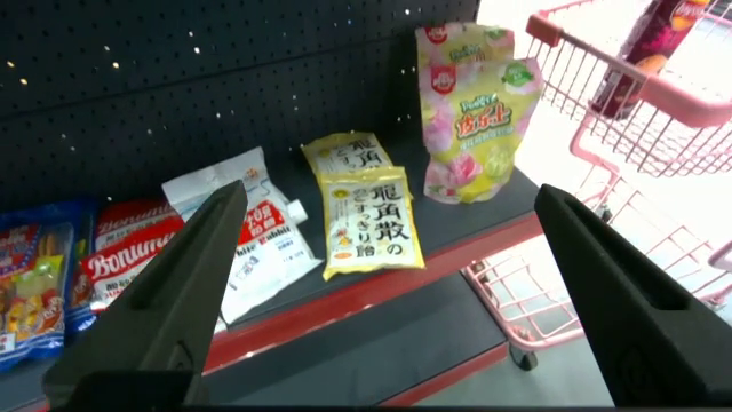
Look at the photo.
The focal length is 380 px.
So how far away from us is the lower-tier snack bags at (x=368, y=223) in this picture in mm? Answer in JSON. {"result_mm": 522}
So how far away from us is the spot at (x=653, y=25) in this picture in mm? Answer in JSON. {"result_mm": 496}
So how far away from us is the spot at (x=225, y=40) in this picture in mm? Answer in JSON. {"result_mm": 500}
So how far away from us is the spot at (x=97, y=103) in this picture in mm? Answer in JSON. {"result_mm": 485}
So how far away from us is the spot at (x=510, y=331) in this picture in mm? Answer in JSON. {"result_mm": 845}
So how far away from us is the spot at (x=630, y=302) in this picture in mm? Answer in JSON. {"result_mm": 84}
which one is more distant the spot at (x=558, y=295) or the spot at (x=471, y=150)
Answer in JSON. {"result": "spot at (x=558, y=295)"}
